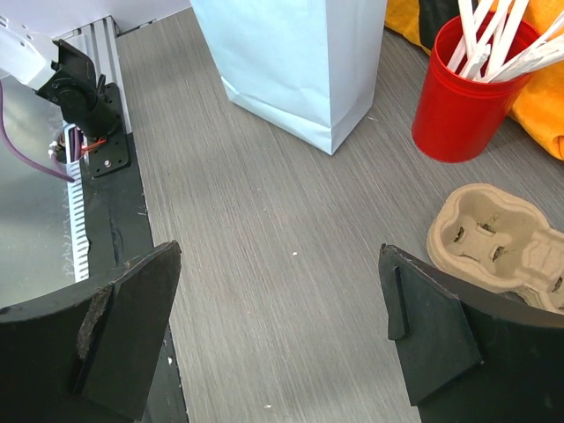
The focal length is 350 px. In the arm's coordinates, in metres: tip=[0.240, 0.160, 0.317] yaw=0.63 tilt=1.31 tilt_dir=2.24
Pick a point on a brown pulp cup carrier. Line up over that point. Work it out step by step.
Brown pulp cup carrier: pixel (490, 238)
Where the gripper would land: (317, 328)
Offset right in the image ≈ 0.209 m
Offset up in the image ≈ 0.094 m
Image right, in the arm's axes = (cos(yaw), sin(yaw)) = (cos(0.63), sin(0.63)) = (0.808, 0.589)
Image up, in the arm's axes = (-sin(yaw), cos(yaw)) = (-0.589, 0.808)
Move = offset right × image right + offset up × image up = 0.209 × (0.808, 0.589) + 0.094 × (-0.589, 0.808) = (0.114, 0.199) m
Target = tip + move = (0.240, 0.160) + (0.114, 0.199) = (0.354, 0.359) m
Distance to move = √(0.114² + 0.199²) = 0.229 m
Lined up before moving (within 0.02 m)? 0.229 ≥ 0.02, so no
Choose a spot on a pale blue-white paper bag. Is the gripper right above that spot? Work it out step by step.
Pale blue-white paper bag: pixel (296, 61)
Where the gripper would land: (317, 328)
Offset right in the image ≈ -0.004 m
Offset up in the image ≈ 0.270 m
Image right, in the arm's axes = (cos(yaw), sin(yaw)) = (cos(0.63), sin(0.63)) = (0.808, 0.589)
Image up, in the arm's axes = (-sin(yaw), cos(yaw)) = (-0.589, 0.808)
Move = offset right × image right + offset up × image up = -0.004 × (0.808, 0.589) + 0.270 × (-0.589, 0.808) = (-0.162, 0.216) m
Target = tip + move = (0.240, 0.160) + (-0.162, 0.216) = (0.078, 0.376) m
Distance to move = √((-0.162)² + 0.216²) = 0.270 m
Lined up (within 0.02 m)? 0.270 ≥ 0.02, so no
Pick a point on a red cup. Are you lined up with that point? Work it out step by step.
Red cup: pixel (461, 112)
Where the gripper would land: (317, 328)
Offset right in the image ≈ 0.178 m
Offset up in the image ≈ 0.219 m
Image right, in the arm's axes = (cos(yaw), sin(yaw)) = (cos(0.63), sin(0.63)) = (0.808, 0.589)
Image up, in the arm's axes = (-sin(yaw), cos(yaw)) = (-0.589, 0.808)
Move = offset right × image right + offset up × image up = 0.178 × (0.808, 0.589) + 0.219 × (-0.589, 0.808) = (0.015, 0.282) m
Target = tip + move = (0.240, 0.160) + (0.015, 0.282) = (0.255, 0.442) m
Distance to move = √(0.015² + 0.282²) = 0.282 m
Lined up (within 0.02 m)? 0.282 ≥ 0.02, so no
